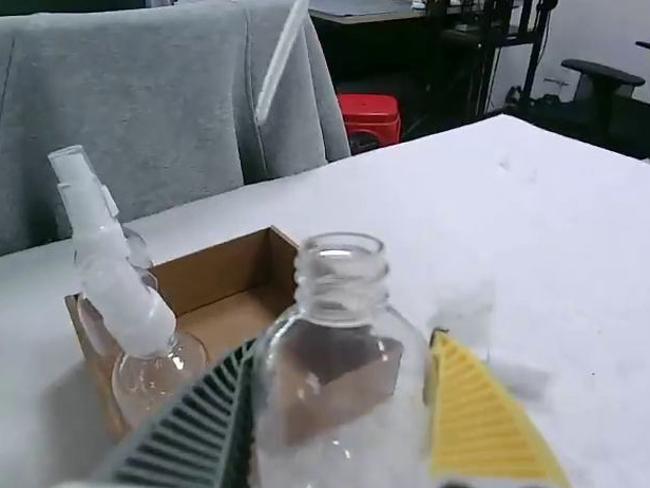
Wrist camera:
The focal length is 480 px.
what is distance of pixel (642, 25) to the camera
201.7cm

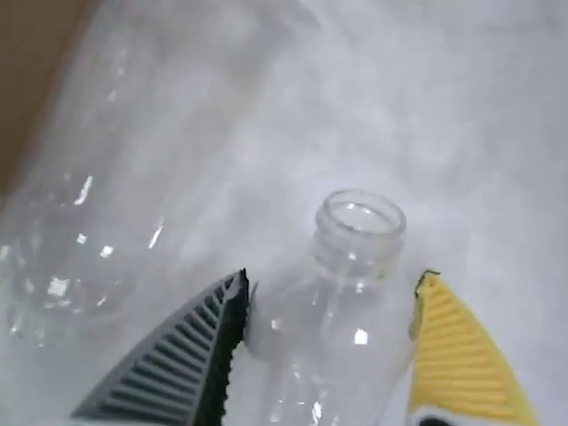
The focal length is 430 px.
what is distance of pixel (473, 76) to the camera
11.8cm

